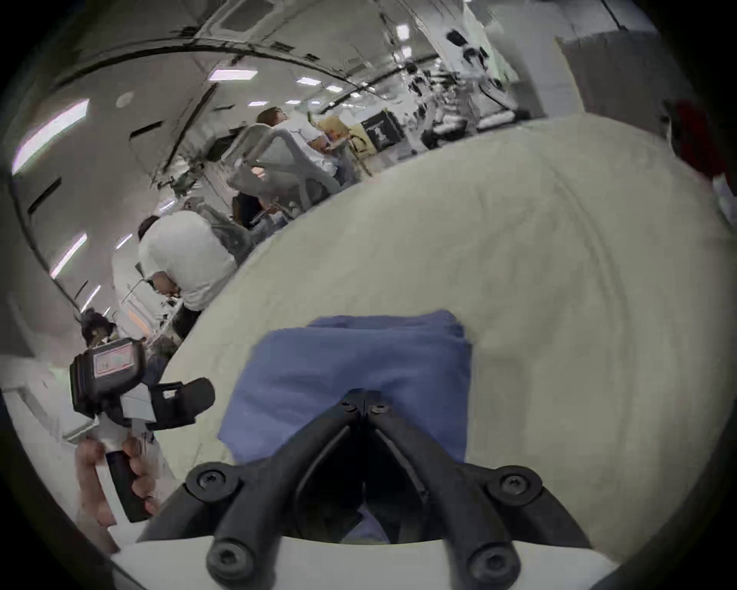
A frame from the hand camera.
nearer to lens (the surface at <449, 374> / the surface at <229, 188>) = surface at <449, 374>
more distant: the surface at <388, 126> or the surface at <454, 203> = surface at <388, 126>
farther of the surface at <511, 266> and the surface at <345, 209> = surface at <345, 209>
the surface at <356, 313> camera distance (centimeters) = 25.6
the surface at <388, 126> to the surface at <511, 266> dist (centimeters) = 749.6
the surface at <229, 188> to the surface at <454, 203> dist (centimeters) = 828.7
